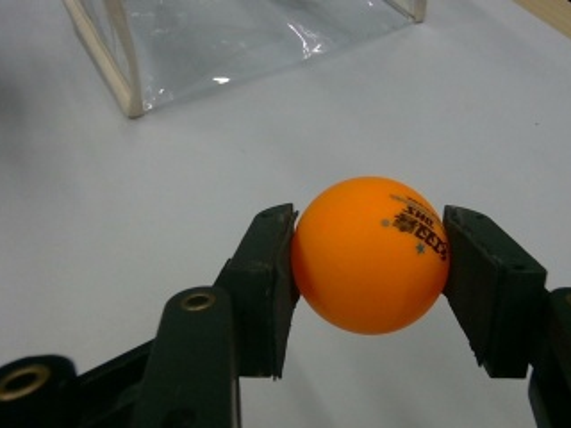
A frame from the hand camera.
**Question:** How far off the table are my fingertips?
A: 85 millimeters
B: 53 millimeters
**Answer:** A: 85 millimeters

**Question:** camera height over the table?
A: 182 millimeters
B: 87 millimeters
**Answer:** A: 182 millimeters

